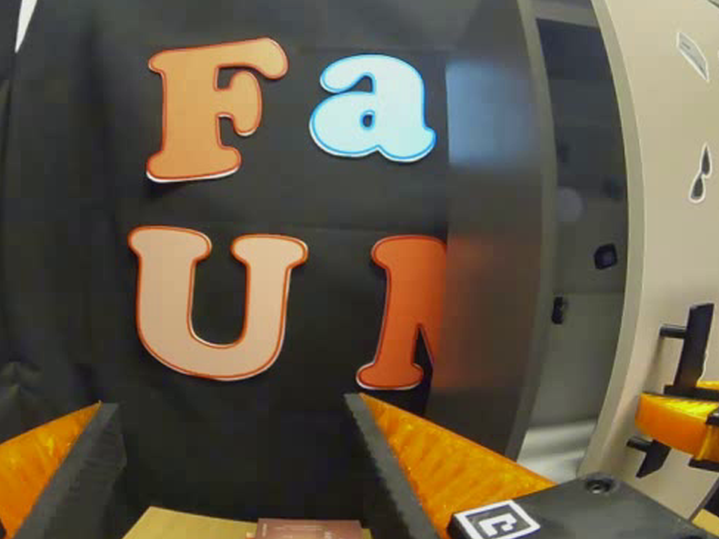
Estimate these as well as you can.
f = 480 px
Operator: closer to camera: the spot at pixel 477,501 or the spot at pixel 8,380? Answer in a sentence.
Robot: Comparing the spot at pixel 477,501 with the spot at pixel 8,380, the nearer to the camera is the spot at pixel 477,501.
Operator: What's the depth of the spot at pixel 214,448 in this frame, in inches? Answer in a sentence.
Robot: The camera is separated from the spot at pixel 214,448 by 30.4 inches.
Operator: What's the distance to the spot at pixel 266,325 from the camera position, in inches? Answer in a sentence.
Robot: The estimated depth of the spot at pixel 266,325 from the camera is 29.1 inches.
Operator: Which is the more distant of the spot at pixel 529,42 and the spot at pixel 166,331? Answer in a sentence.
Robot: Of the two, the spot at pixel 529,42 and the spot at pixel 166,331, the farther is the spot at pixel 166,331.
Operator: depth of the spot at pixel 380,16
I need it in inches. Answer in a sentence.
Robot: From the look of it, the spot at pixel 380,16 is 29.4 inches from the camera.
